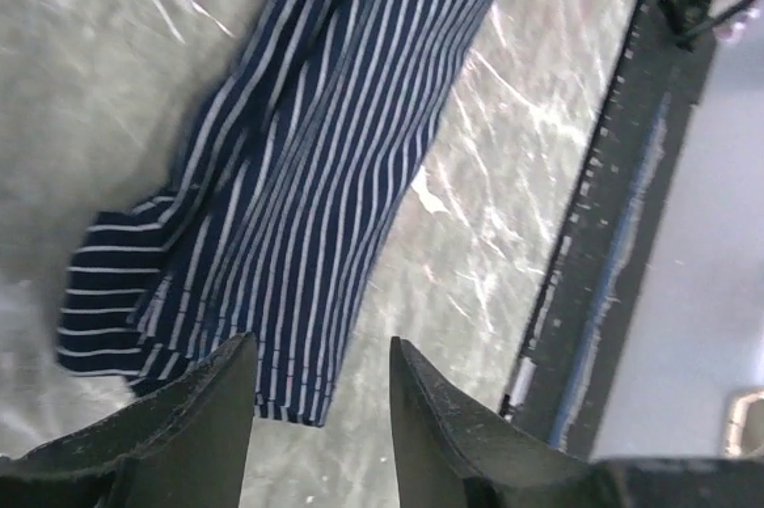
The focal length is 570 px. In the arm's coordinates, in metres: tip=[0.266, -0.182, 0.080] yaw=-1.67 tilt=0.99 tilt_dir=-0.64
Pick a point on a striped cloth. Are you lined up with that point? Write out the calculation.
Striped cloth: pixel (241, 254)
Going straight down, the gripper lands at: (226, 323)
Gap right in the image: about 0.007 m
Gap up in the image: about 0.024 m
Image right, in the arm's axes = (cos(yaw), sin(yaw)) = (cos(-1.67), sin(-1.67)) = (-0.099, -0.995)
Image up, in the arm's axes = (-sin(yaw), cos(yaw)) = (0.995, -0.099)
Move = gap right * image right + gap up * image up = 0.007 * (-0.099, -0.995) + 0.024 * (0.995, -0.099) = (0.023, -0.009) m
Target = tip + move = (0.266, -0.182) + (0.023, -0.009) = (0.289, -0.191) m
Length of the move = sqrt(0.023^2 + (-0.009)^2) = 0.025 m
Lined up (within 0.02 m)? 0.025 >= 0.02, so no
